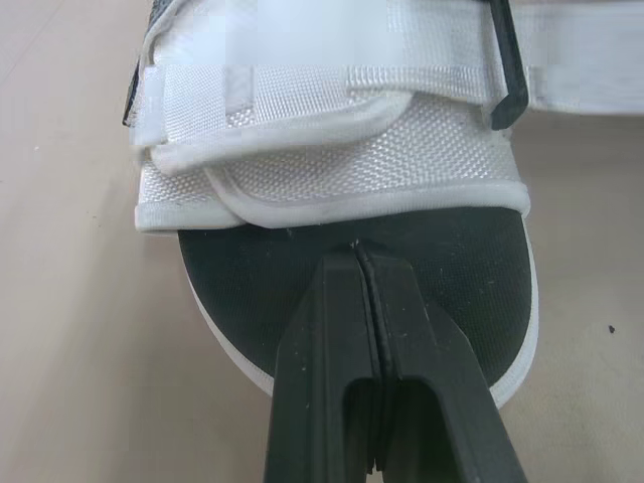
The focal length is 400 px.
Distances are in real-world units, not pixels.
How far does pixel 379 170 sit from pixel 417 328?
0.04 m

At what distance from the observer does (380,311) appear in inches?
2.48

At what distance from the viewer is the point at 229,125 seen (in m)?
0.08

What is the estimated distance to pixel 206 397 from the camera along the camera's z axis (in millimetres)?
104

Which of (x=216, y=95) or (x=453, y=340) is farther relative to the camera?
(x=216, y=95)

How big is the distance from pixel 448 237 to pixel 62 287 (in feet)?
0.42

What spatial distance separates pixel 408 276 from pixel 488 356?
0.113 ft

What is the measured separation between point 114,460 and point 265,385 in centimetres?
5.0

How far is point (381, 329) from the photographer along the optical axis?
61mm

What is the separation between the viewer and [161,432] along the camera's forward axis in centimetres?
10.4

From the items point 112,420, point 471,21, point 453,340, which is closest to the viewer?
point 453,340

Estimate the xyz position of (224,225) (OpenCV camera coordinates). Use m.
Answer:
(-0.024, -0.004, 0.096)

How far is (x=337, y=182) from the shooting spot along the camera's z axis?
3.52 inches

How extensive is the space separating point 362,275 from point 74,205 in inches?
5.32

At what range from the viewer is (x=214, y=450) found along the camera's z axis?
9.6 cm

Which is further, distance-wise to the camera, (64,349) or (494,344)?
(64,349)

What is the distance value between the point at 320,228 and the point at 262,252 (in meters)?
0.02

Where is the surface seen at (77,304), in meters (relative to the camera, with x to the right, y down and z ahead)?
(-0.082, 0.021, 0.131)

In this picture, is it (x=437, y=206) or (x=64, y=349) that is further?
(x=64, y=349)

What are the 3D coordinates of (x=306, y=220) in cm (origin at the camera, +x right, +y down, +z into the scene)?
(-0.4, -0.5, 9.0)

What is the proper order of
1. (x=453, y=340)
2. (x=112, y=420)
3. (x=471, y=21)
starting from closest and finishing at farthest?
(x=453, y=340) → (x=471, y=21) → (x=112, y=420)

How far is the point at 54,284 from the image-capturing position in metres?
0.14

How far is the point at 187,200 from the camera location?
9.7 cm
